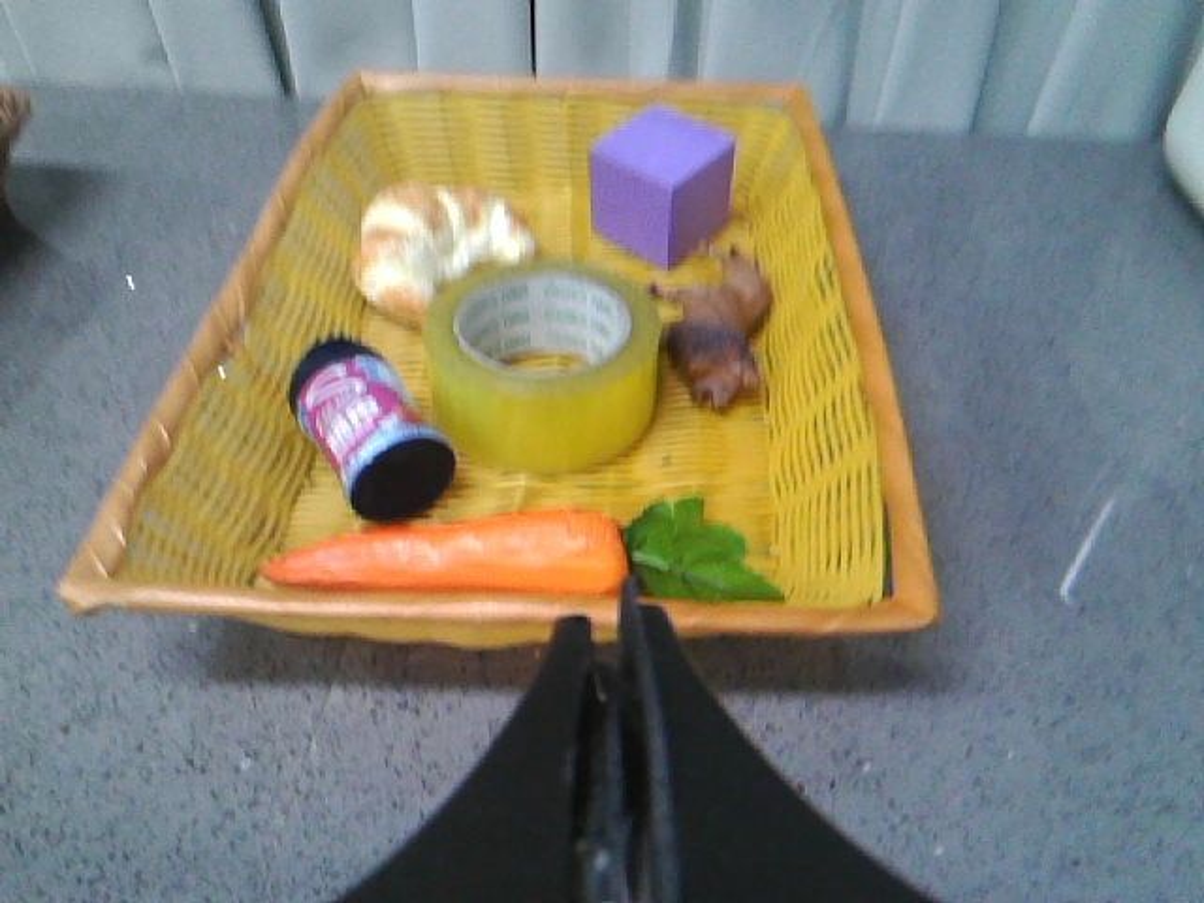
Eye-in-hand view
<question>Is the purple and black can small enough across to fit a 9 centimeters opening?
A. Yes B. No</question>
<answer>A.</answer>
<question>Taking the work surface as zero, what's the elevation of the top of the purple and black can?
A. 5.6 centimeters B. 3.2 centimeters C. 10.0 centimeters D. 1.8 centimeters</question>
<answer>A.</answer>
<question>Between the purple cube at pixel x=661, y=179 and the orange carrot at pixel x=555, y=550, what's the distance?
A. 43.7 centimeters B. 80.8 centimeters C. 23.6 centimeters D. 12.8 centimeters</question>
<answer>C.</answer>
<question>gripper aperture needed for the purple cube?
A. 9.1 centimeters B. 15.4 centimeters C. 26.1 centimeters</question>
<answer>A.</answer>
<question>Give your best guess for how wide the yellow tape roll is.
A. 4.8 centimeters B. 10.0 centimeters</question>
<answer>B.</answer>
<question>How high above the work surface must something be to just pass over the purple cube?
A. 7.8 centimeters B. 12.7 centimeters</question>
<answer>A.</answer>
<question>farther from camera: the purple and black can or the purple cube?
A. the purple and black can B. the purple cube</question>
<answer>B.</answer>
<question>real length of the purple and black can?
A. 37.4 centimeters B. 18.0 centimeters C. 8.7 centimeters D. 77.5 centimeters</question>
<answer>C.</answer>
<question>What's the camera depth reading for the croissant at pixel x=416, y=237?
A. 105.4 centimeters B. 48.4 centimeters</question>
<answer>B.</answer>
